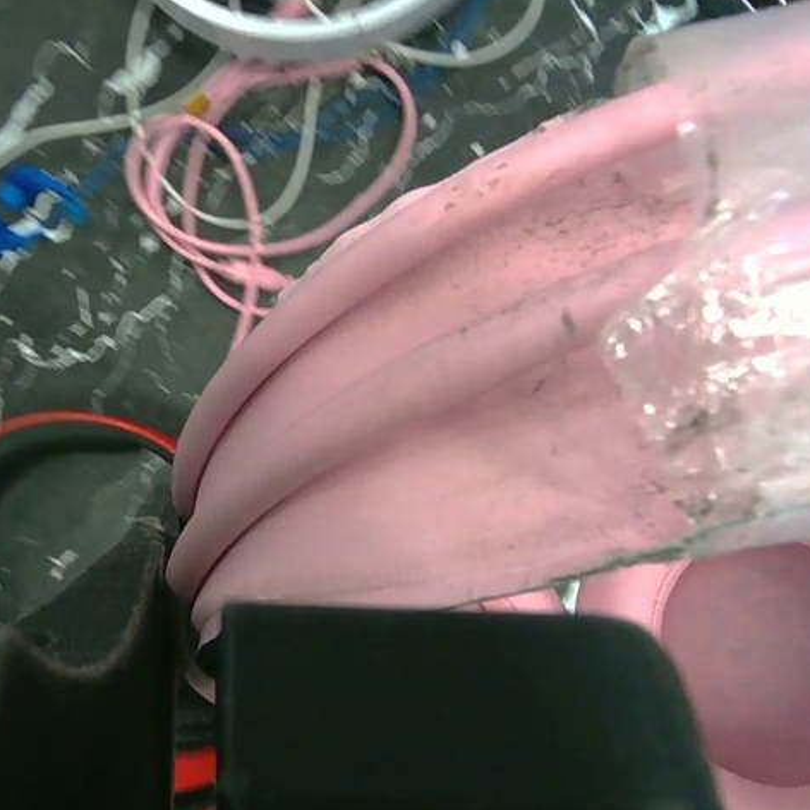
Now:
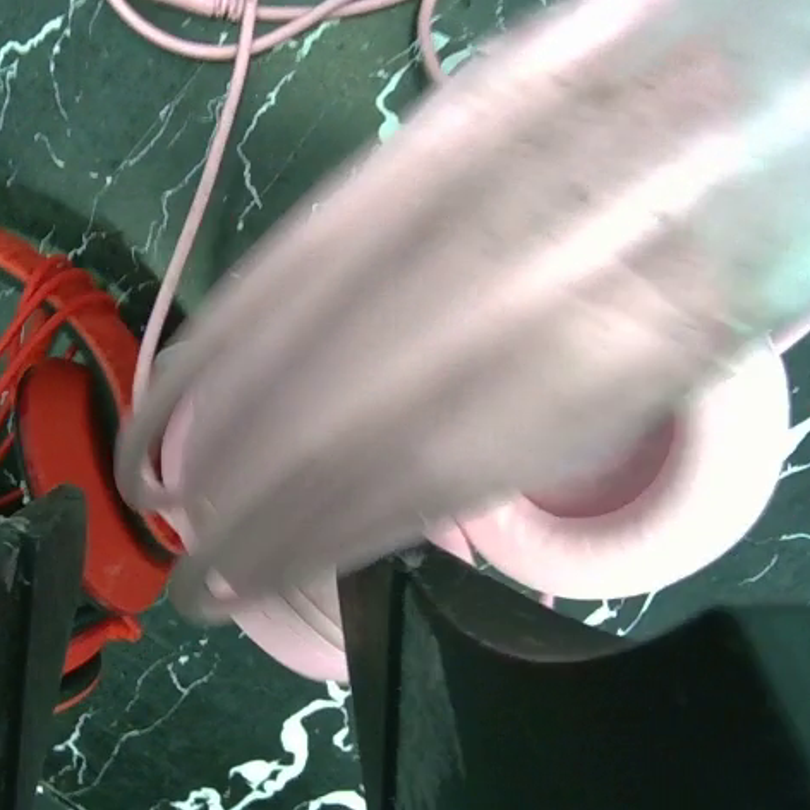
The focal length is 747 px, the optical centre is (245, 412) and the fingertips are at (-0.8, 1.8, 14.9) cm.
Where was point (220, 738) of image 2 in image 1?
out of view
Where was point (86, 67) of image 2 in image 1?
[183, 325]
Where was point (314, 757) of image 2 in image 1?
out of view
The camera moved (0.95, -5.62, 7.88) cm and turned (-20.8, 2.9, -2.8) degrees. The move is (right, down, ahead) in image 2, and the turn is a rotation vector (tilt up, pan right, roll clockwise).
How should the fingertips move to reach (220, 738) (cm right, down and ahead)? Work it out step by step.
Match in image 1: out of view, so can't triangulate
Estimated depth: about 33.8 cm
Right of the camera: about -1.1 cm
Down from the camera: about 14.9 cm
From the fingertips = (right, down, depth) - fingertips = (-1.1, 14.9, 33.8) - (-0.8, 1.8, 14.9) = (-0.3, 13.1, 18.9) cm
Would closing now pinch that exact spot? no
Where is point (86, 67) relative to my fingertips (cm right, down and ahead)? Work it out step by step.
Match in image 1: (183, 325)
Lens distortion: small
Without the rotation = (183, 325) rotated by (20.8, -2.9, 2.8) degrees = (147, 18)
Parallax in x = 147 - 86 = 61 px
Pixels from centre = 147 - 245 = -98 px
Depth = (focal length * move right - pixels from centre * move ahead) / parallax = (747 * 0.95 - (-98) * 7.88) / 61 = (709.65 - (-772.24)) / 61 = 1481.89 / 61 = 24.3 cm
Right of the camera = (x - centre x) * depth / focal length = (86 - 245) * 24.3 / 747 = -5.2 cm
Down from the camera = (y - centre y) * depth / focal length = (67 - 412) * 24.3 / 747 = -11.2 cm
From the fingertips = (right, down, depth) - fingertips = (-5.2, -11.2, 24.3) - (-0.8, 1.8, 14.9) = (-4.4, -13.0, 9.4) cm
Would closing now pinch that exact spot? no
